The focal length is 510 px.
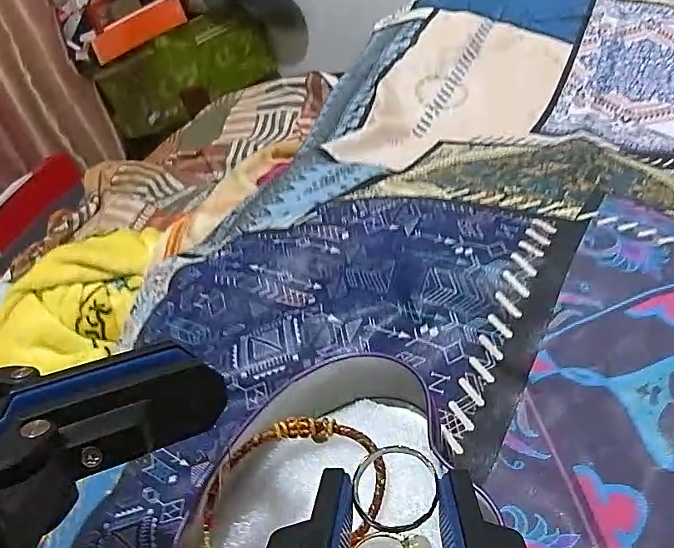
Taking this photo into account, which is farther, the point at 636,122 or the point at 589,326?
the point at 636,122

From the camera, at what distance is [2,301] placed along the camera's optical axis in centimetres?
46.8

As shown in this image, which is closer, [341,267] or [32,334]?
[341,267]

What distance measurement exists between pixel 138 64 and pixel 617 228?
1539 mm

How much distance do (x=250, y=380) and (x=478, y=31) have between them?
1.632 feet

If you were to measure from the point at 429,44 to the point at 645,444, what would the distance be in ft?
1.64

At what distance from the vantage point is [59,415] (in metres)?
0.10

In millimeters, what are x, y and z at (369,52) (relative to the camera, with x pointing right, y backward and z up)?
(32, -570, 264)

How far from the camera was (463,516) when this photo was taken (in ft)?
0.30

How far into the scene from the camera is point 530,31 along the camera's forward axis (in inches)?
20.77

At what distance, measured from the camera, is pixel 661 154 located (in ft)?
1.17

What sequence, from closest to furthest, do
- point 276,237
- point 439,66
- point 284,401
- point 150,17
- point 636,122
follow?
point 284,401 < point 276,237 < point 636,122 < point 439,66 < point 150,17

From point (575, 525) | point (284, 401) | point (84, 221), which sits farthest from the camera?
point (84, 221)

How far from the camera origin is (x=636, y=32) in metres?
0.49

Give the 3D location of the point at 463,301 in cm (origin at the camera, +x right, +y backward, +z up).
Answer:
(5.3, -21.3, -1.1)

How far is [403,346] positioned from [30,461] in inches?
6.25

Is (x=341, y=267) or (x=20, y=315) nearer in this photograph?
(x=341, y=267)

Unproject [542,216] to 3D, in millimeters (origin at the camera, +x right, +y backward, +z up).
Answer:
(98, -234, 30)

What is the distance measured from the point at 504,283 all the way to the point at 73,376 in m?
0.17

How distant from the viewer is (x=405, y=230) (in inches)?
9.90

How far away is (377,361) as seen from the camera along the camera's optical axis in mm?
176

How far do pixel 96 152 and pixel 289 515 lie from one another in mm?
1823

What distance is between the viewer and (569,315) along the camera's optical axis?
18.8 centimetres
